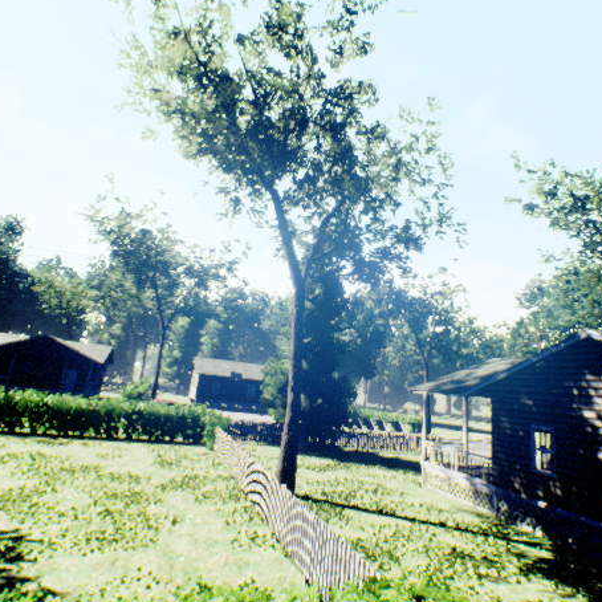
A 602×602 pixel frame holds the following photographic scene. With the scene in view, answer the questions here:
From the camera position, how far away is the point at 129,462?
2068cm

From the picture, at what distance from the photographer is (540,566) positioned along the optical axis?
12.2 m

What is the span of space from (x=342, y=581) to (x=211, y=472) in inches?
513

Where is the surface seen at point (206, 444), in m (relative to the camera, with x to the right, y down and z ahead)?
(-5.80, 8.77, 27.95)

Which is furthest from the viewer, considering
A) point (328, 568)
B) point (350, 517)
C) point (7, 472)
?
point (7, 472)

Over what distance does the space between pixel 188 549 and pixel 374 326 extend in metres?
66.8

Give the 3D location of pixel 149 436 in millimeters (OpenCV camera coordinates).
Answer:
(-9230, 8157, 27721)

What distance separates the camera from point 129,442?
26.1 metres

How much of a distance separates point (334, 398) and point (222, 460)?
32.2ft

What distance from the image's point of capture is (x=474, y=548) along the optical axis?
13.0 meters

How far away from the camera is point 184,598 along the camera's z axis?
4919mm

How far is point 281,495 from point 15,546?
6.15 m

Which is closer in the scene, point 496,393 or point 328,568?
point 328,568

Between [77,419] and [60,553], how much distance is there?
17.9m

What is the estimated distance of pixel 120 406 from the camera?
27.4 meters

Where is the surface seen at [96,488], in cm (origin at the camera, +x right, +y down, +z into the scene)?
(-693, 628, 1569)

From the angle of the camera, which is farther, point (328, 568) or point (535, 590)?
point (535, 590)

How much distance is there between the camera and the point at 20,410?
26.5 meters

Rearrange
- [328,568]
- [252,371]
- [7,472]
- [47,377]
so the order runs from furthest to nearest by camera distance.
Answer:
[252,371], [47,377], [7,472], [328,568]

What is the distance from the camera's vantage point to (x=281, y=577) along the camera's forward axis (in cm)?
1012

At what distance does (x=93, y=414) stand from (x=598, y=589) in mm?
25308

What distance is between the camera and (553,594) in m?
10.4

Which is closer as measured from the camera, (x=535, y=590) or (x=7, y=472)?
(x=535, y=590)
